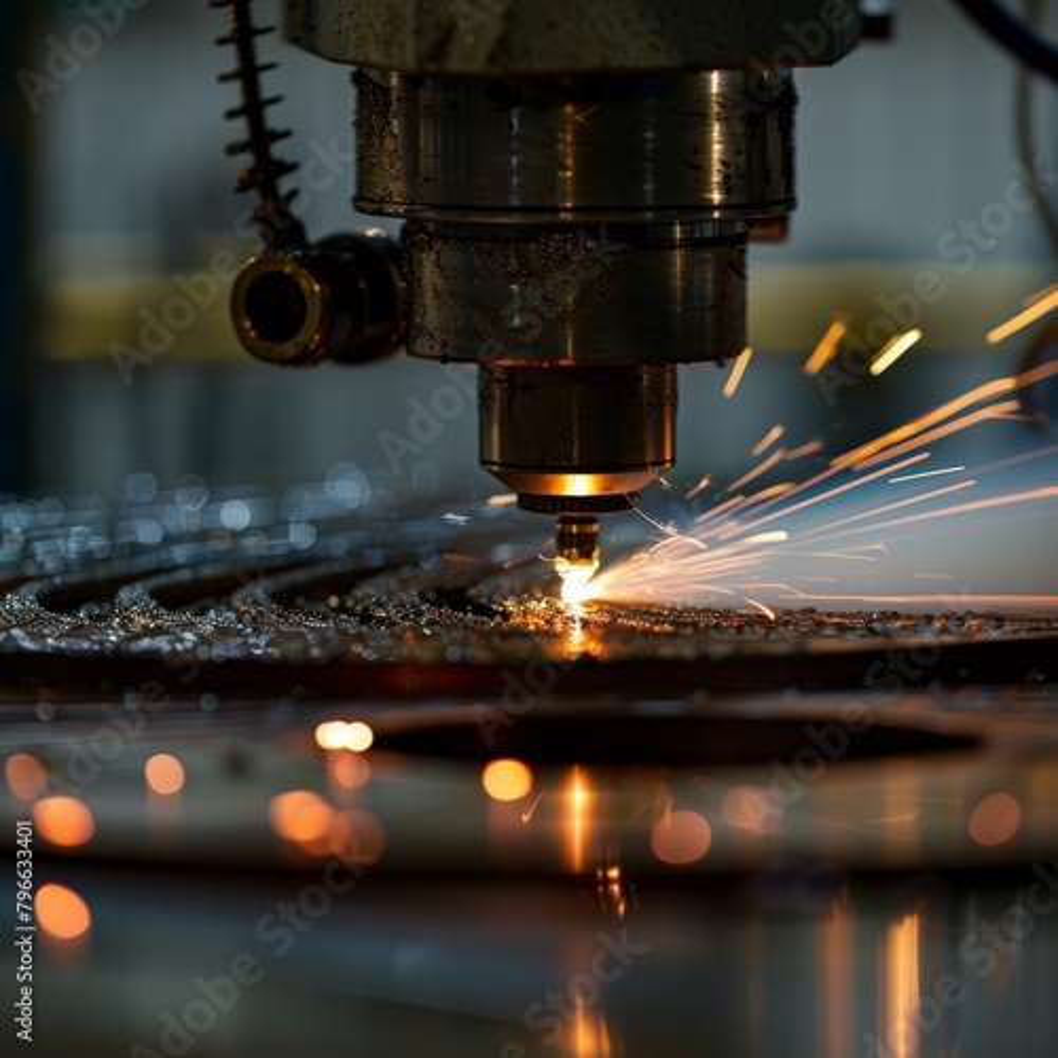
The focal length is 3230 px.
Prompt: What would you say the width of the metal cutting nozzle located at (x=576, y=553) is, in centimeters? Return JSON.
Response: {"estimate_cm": 0.9}

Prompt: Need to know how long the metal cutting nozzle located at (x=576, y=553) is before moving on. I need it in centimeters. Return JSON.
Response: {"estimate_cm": 2.0}

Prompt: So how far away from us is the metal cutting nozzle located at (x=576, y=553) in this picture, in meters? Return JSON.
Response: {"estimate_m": 0.745}

